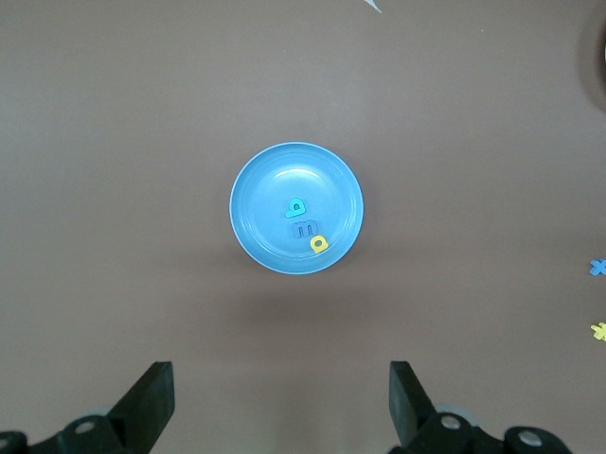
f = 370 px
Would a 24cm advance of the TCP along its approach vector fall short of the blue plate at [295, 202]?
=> yes
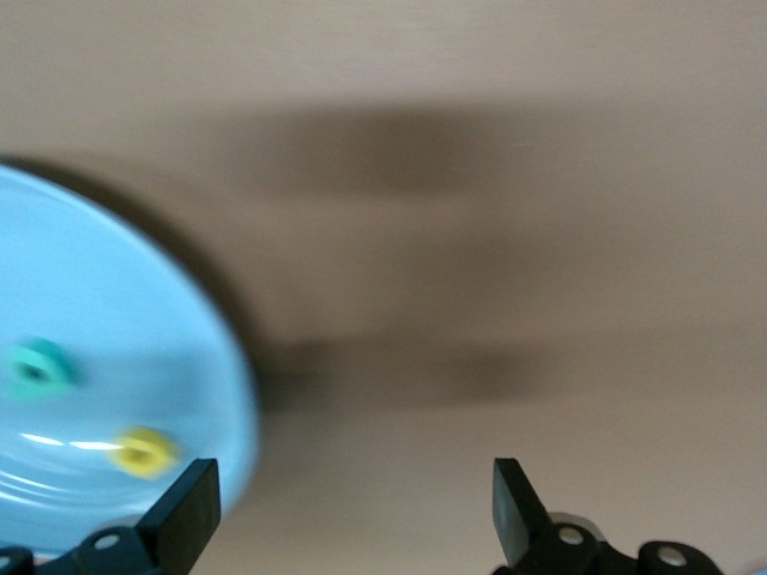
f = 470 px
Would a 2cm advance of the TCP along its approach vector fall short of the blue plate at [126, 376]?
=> yes
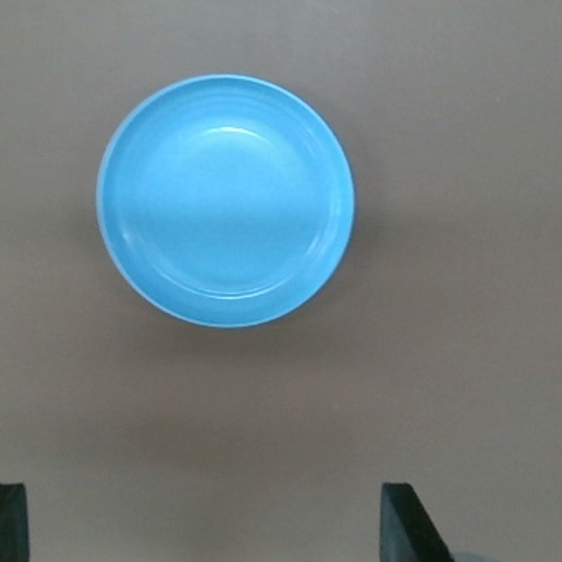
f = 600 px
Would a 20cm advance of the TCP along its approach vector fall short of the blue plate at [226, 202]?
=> yes
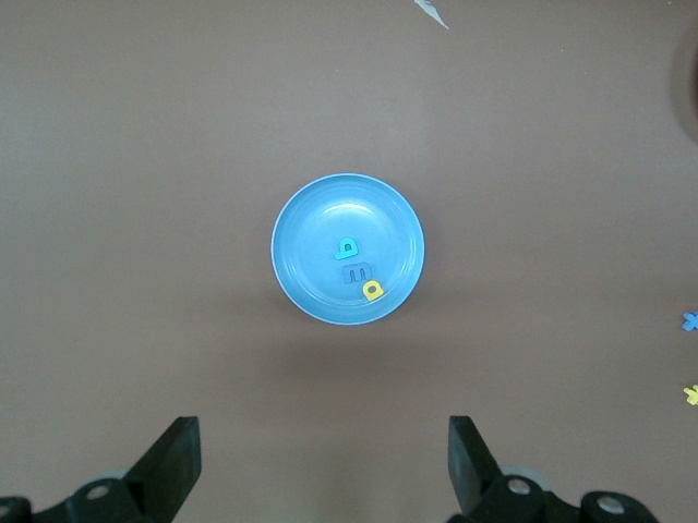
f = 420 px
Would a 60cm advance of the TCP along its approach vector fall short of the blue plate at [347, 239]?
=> no
